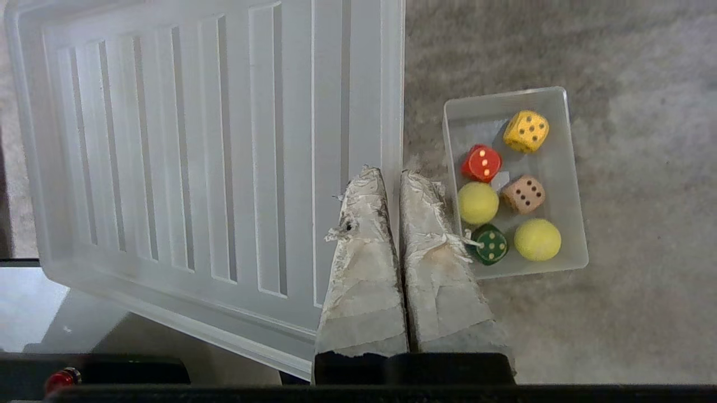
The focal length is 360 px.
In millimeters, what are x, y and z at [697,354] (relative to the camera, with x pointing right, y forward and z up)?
(549, 587, -242)

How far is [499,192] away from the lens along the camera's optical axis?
1.941 ft

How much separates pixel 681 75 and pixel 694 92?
3.5cm

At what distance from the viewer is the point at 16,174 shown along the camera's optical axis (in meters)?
0.66

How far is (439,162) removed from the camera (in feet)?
2.01

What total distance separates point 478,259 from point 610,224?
0.24 metres

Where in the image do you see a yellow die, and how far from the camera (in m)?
(526, 131), 0.550 m

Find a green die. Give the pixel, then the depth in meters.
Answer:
(490, 244), 0.550 meters

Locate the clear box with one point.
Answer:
[571, 178]

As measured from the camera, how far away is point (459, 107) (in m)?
0.55

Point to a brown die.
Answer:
(523,195)

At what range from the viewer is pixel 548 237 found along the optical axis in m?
0.54

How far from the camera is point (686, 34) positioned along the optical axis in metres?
0.60

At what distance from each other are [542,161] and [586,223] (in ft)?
0.44

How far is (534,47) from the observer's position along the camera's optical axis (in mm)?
607

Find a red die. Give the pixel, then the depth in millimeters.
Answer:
[480,163], 554 millimeters

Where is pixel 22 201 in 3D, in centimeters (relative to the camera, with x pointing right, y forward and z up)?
(-61.8, 65.8, 0.7)

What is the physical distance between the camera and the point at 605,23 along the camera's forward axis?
602mm

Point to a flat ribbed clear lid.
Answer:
(213, 145)

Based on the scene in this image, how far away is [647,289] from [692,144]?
9.89 inches
